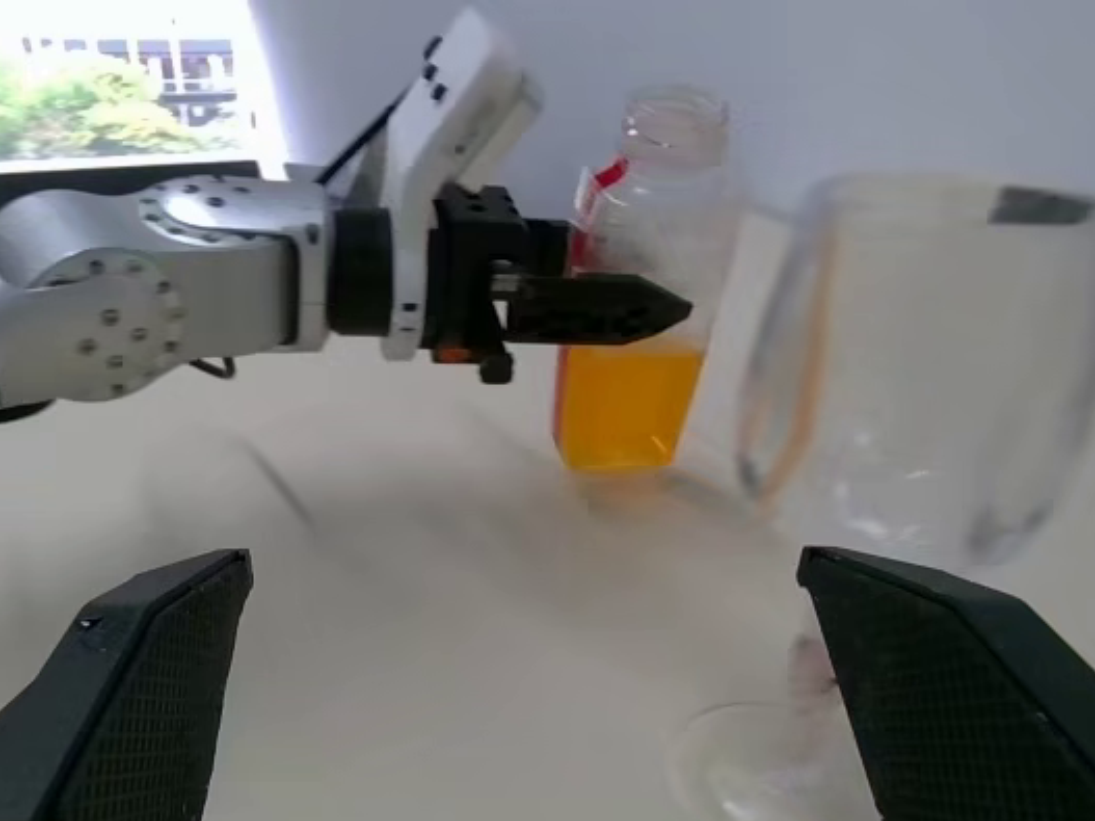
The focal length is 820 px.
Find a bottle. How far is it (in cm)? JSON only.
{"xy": [659, 213], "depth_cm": 31.5}
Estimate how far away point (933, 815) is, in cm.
7.6
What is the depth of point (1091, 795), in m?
0.061
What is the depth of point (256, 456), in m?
0.408
